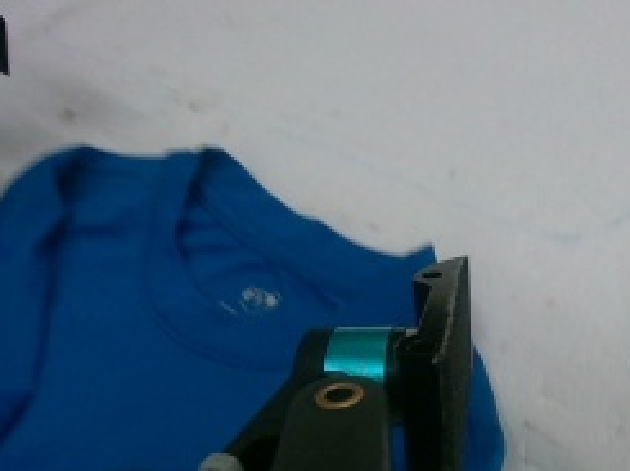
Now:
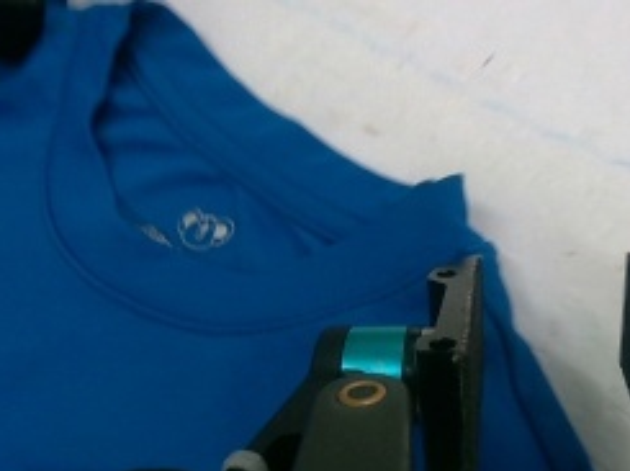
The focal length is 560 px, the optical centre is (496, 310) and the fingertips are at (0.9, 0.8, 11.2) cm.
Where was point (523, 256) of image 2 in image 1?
[482, 303]
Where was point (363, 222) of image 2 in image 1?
[371, 283]
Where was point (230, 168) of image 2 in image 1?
[273, 257]
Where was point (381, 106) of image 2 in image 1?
[379, 209]
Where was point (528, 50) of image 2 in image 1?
[480, 165]
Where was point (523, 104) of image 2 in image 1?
[478, 201]
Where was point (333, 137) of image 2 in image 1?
[346, 232]
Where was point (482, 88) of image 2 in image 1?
[449, 193]
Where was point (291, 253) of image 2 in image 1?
[323, 311]
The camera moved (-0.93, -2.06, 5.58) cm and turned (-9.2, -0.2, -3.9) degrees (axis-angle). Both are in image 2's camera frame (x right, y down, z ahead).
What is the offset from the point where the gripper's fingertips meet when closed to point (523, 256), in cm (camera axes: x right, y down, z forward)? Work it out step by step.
Same point in image 1: (482, 303)
Lens distortion: small
Corrected for the turn = (482, 303) rotated by (9.2, 0.2, 3.9) degrees = (487, 211)
Disparity in y = 211 − 256 = -45 px
Pixels from centre = 211 − 310 = -99 px
Depth = (focal length × move down − pixels from centre × move ahead) ÷ disparity = (560 × (-2.06) − (-99) × 5.58) ÷ (-45) = (-1153.6 − (-552.42)) ÷ (-45) = -601.18 ÷ (-45) = 13.4 cm
Right of the camera = (x − centre x) × depth ÷ focal length = (523 − 496) × 13.4 ÷ 560 = 0.6 cm
Down from the camera = (y − centre y) × depth ÷ focal length = (256 − 310) × 13.4 ÷ 560 = -1.3 cm
Offset = (right, down, depth) − fingertips = (0.6, -1.3, 13.4) − (0.9, 0.8, 11.2) = (-0.3, -2.1, 2.2) cm
Between the fingers? no
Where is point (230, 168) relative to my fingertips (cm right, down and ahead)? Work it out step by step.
Same point in image 1: (273, 257)
Lens distortion: small
Corrected for the turn = (273, 257) rotated by (9.2, 0.2, 3.9) degrees = (276, 149)
Disparity in x = 276 − 230 = 46 px
Pixels from centre = 276 − 496 = -220 px
Depth = (focal length × move right − pixels from centre × move ahead) ÷ disparity = (560 × (-0.93) − (-220) × 5.58) ÷ 46 = (-520.8 − (-1227.6)) ÷ 46 = 706.8 ÷ 46 = 15.4 cm
Right of the camera = (x − centre x) × depth ÷ focal length = (230 − 496) × 15.4 ÷ 560 = -7.3 cm
Down from the camera = (y − centre y) × depth ÷ focal length = (168 − 310) × 15.4 ÷ 560 = -3.9 cm
Offset = (right, down, depth) − fingertips = (-7.3, -3.9, 15.4) − (0.9, 0.8, 11.2) = (-8.2, -4.7, 4.2) cm
Between the fingers? no
